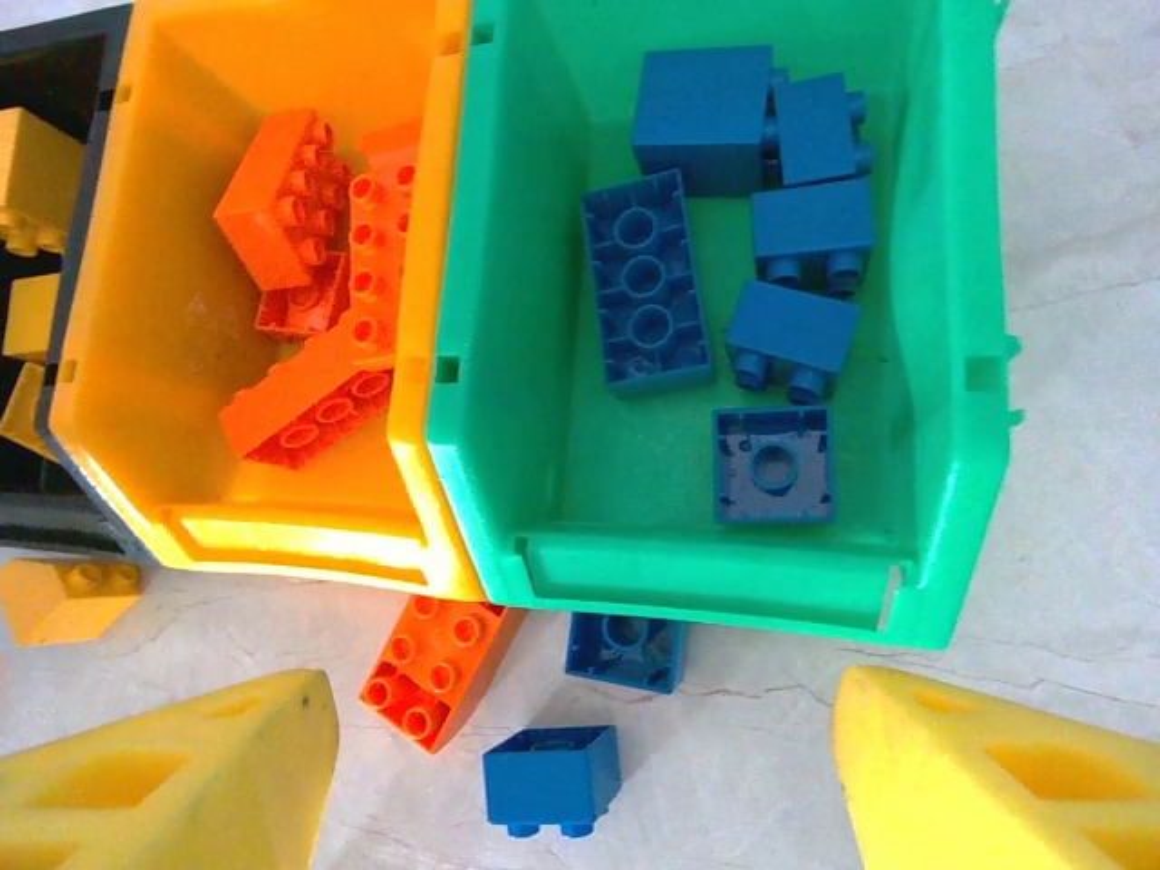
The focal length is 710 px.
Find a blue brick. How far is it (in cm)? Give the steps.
Pixel: (655, 336)
Edges: (629, 183), (662, 391)
Apparent size = √((662 - 629)² + (391 - 183)²) = 211 px
True size ≈ 6.6 cm
Depth = focal length · true size / apparent size = 710 · 6.6 / 211 = 22.2 cm
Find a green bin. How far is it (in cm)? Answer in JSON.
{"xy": [577, 484], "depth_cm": 23.1}
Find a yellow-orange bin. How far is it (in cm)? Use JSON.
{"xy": [164, 343], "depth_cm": 22.7}
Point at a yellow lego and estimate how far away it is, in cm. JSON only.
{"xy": [58, 602], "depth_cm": 25.6}
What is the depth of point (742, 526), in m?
0.206
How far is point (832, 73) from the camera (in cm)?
21.6
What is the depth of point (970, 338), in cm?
13.6
